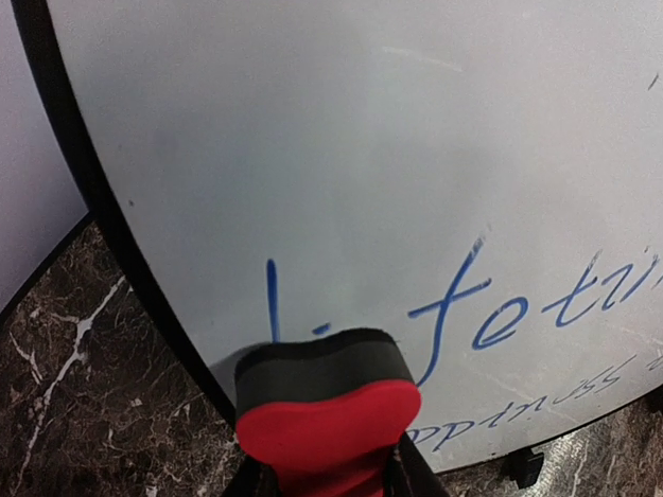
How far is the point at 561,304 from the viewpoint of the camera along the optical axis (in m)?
0.093

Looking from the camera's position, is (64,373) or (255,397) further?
(64,373)

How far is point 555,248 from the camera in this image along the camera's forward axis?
0.079 metres

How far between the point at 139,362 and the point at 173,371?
31mm

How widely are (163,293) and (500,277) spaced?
75mm

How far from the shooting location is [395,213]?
2.63 inches

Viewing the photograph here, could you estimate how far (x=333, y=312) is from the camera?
3.07 inches

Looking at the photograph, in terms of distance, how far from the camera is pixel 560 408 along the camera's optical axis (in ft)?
0.498

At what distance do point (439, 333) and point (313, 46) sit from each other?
7.2 centimetres

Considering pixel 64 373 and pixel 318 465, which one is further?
pixel 64 373

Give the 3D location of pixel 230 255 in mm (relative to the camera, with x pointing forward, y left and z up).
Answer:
(66, 19, -1)

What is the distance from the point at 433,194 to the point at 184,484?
25.1 cm

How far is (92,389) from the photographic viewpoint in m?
0.230

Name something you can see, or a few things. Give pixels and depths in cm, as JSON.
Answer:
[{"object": "red eraser", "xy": [329, 429], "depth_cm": 6.9}]

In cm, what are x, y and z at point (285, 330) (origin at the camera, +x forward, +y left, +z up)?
(7.9, 1.0, -1.8)

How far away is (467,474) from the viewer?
0.664 feet

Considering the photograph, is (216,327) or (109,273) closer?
(216,327)

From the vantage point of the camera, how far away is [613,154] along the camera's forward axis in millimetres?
67
